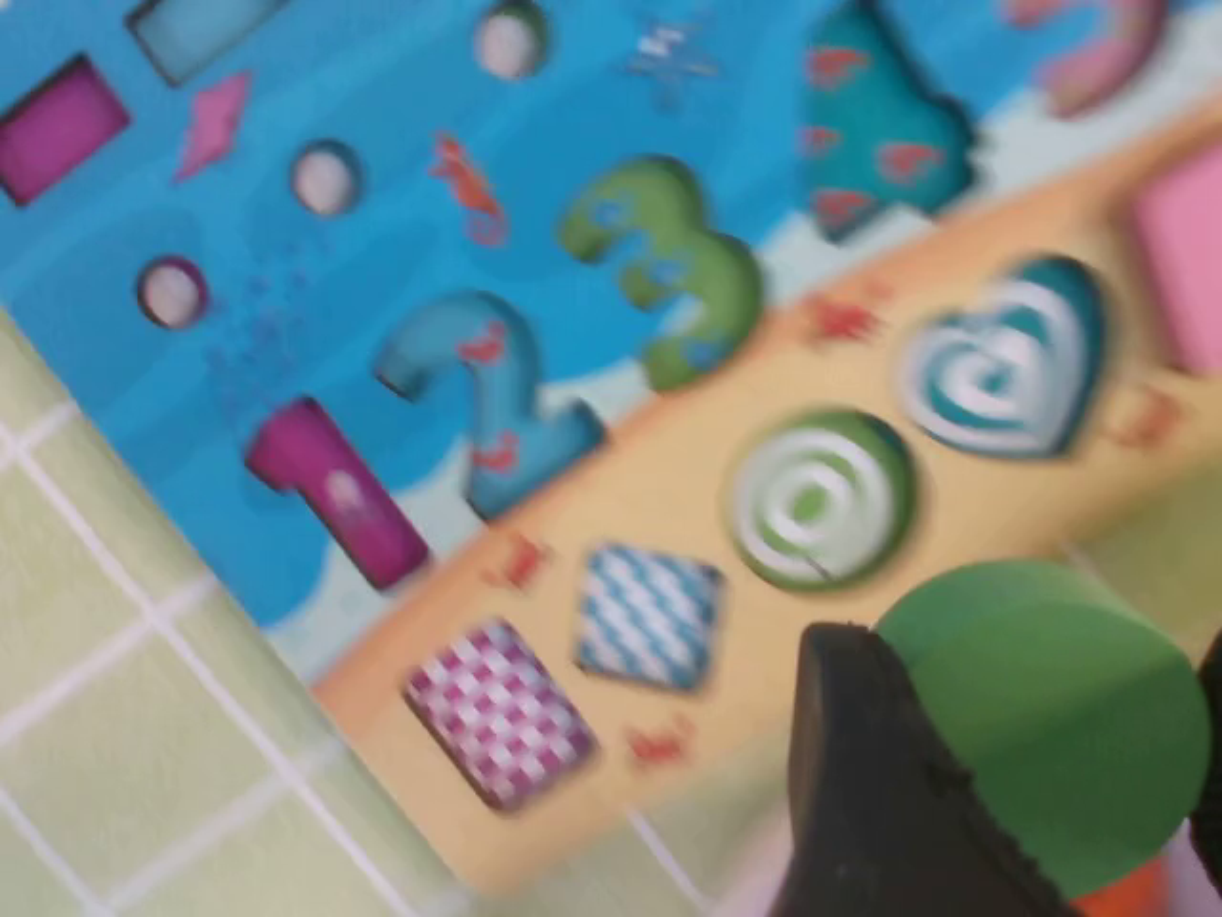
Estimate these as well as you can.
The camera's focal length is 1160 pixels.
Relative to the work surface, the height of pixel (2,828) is 0.0 cm.
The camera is 20.6 cm above the work surface.
